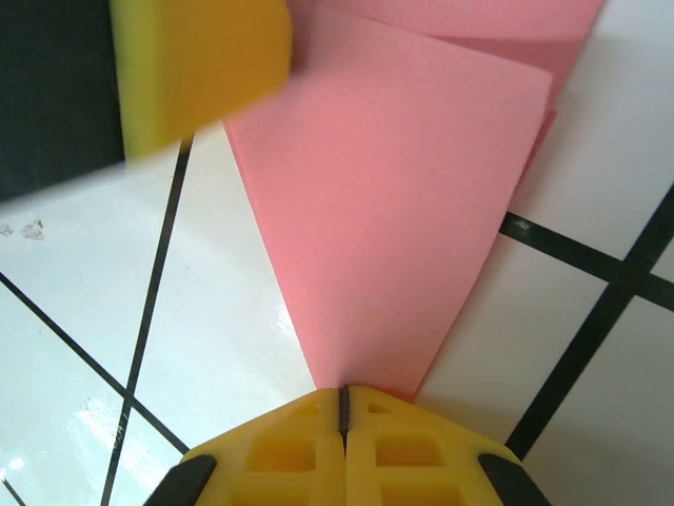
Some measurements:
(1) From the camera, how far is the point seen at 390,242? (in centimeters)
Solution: Looks like 8.3 cm.
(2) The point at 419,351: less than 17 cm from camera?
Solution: yes
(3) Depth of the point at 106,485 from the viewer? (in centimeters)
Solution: Depth: 15.1 cm.
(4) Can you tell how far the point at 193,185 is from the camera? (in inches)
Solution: Maybe 4.3 in.
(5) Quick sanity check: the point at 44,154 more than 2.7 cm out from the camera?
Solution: yes
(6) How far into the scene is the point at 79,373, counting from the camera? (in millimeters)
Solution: Approximately 149 mm.
